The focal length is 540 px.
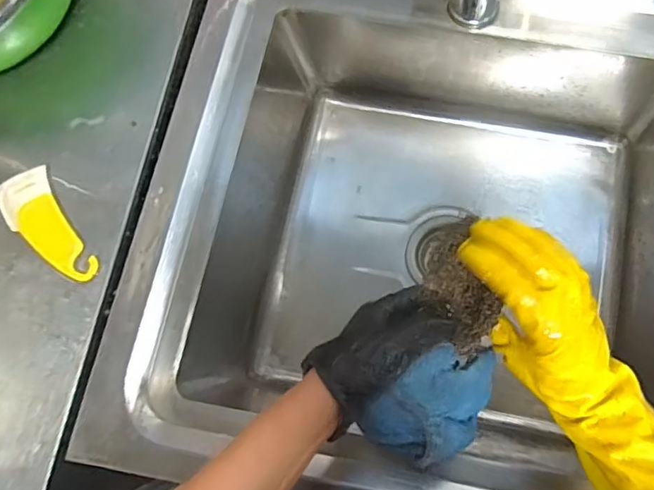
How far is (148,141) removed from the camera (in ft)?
1.86

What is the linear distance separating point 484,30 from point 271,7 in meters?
0.23

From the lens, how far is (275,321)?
0.74 meters

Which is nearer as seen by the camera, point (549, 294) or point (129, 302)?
point (549, 294)

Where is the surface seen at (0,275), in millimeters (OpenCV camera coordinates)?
(-296, 25, 564)

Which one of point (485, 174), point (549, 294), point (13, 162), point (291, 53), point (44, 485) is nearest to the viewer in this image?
point (549, 294)

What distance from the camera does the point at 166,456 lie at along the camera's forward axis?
52.5 cm

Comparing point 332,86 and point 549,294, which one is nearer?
point 549,294

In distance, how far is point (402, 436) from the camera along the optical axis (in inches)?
17.04

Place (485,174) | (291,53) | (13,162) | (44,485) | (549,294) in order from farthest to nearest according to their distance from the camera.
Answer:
(485,174) → (291,53) → (13,162) → (44,485) → (549,294)

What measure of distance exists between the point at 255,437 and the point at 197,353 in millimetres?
234

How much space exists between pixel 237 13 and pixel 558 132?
0.46 metres

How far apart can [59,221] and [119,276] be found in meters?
0.08

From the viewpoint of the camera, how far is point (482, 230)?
38.9cm

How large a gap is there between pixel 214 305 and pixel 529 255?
34.7cm

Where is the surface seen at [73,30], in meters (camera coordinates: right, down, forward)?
(-0.260, -0.226, 0.599)

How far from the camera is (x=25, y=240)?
22.23 inches

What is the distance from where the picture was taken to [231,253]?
0.62 m

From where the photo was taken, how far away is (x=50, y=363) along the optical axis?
0.55m

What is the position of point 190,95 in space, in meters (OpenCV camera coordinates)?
(-0.138, -0.156, 0.578)

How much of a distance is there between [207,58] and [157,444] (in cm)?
37.5

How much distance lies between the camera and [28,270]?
1.837ft

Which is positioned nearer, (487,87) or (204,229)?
(204,229)
